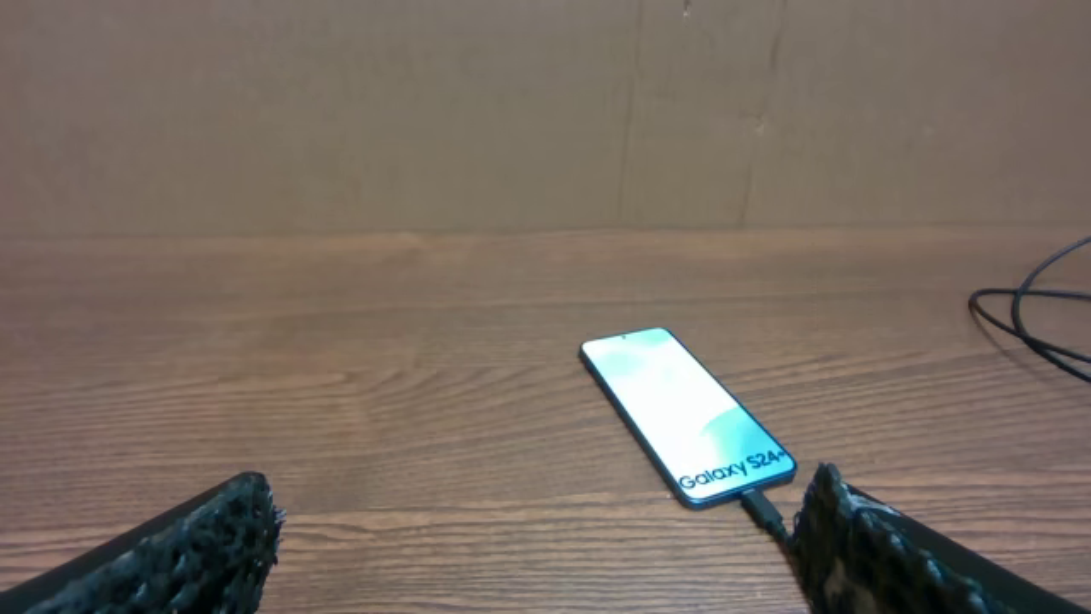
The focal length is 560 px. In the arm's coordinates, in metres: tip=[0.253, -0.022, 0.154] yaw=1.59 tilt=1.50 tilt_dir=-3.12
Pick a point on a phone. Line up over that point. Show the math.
Phone: at (718, 457)
Spot straight below the gripper: below the picture
Offset right in the picture ~ 0.105 m
Offset up in the picture ~ 0.167 m
Picture right, in the arm's axes = (cos(yaw), sin(yaw)) = (cos(1.59), sin(1.59)) = (-0.019, 1.000)
Picture up, in the arm's axes = (-sin(yaw), cos(yaw)) = (-1.000, -0.019)
Move = offset right * picture right + offset up * picture up = 0.105 * (-0.019, 1.000) + 0.167 * (-1.000, -0.019) = (-0.169, 0.102) m
Target = tip + move = (0.253, -0.022) + (-0.169, 0.102) = (0.084, 0.080) m
Distance to move = sqrt((-0.169)**2 + 0.102**2) = 0.197 m
Already lined up (within 0.02 m)? 0.197 >= 0.02, so no
